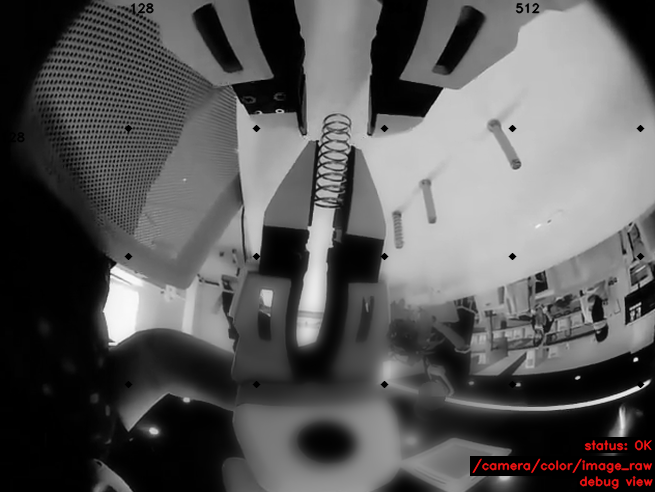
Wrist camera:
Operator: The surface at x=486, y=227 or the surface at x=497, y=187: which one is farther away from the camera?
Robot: the surface at x=486, y=227
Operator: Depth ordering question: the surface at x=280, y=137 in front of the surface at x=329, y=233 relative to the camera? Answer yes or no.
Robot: yes
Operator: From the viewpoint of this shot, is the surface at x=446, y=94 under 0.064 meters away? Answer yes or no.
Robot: no
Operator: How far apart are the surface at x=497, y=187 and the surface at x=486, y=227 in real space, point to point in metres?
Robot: 0.141 meters
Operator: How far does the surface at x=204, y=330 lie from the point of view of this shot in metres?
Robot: 4.118 meters
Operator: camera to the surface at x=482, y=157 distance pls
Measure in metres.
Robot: 0.196 meters
